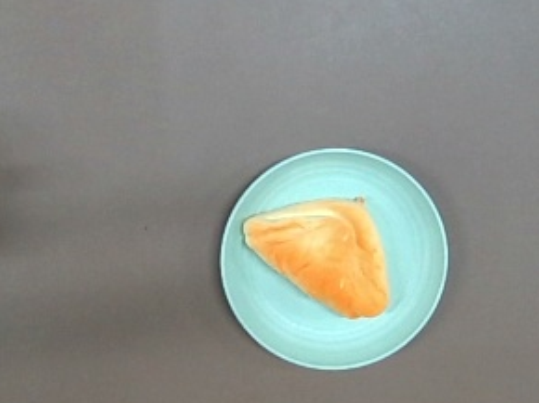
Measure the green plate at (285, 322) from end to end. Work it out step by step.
Real size: about 20.0 cm
Edge pixels: (220, 259), (446, 259)
Apparent size = 446 - 220 = 226 px
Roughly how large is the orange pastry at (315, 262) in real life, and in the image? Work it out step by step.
Real size: about 9.8 cm
Edge pixels: (273, 268), (384, 253)
Apparent size = sqrt((384 - 273)^2 + (268 - 253)^2) = 112 px
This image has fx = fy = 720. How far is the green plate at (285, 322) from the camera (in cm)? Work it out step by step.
Distance = focal length * real size / apparent size = 720 * 20.0 / 226 = 63.7 cm
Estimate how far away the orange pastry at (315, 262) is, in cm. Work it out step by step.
Distance = focal length * real size / apparent size = 720 * 9.8 / 112 = 63.0 cm
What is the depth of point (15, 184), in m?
0.637
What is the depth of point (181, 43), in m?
0.624
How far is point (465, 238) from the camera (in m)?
0.649
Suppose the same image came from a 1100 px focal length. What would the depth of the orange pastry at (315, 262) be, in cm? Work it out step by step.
Distance = focal length * real size / apparent size = 1100 * 9.8 / 112 = 96.2 cm
